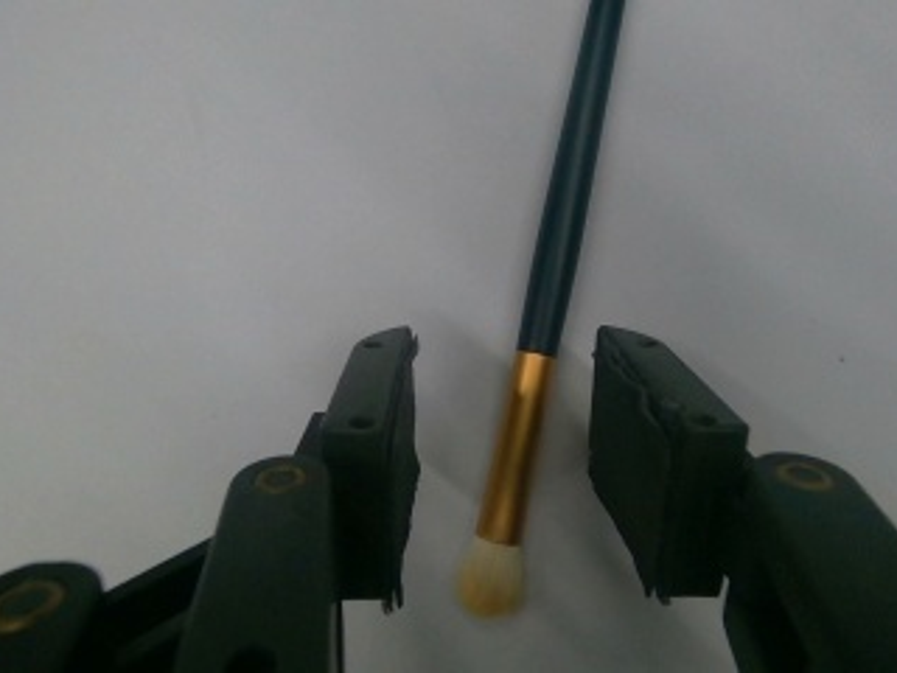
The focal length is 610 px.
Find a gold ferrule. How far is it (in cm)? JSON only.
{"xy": [505, 492], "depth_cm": 11.0}
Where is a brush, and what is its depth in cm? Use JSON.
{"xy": [489, 570], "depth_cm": 11.1}
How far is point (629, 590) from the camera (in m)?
0.11
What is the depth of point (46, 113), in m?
0.13
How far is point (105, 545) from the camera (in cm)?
12.2
